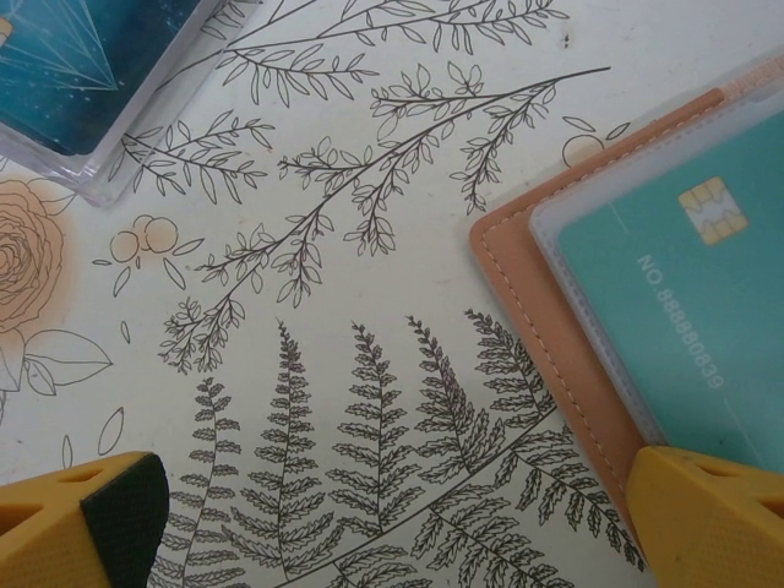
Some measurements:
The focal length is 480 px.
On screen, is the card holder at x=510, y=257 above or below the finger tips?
The card holder at x=510, y=257 appears above the finger tips in the photo.

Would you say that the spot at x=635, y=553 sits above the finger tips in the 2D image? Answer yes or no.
No.

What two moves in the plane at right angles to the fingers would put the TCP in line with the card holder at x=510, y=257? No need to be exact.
About 24 millimeters right and 34 millimeters up.

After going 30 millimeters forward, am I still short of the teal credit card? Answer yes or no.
no

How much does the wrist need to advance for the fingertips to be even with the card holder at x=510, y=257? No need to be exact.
Looks like 28 millimeters.

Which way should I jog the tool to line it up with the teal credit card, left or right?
Hmm, right.

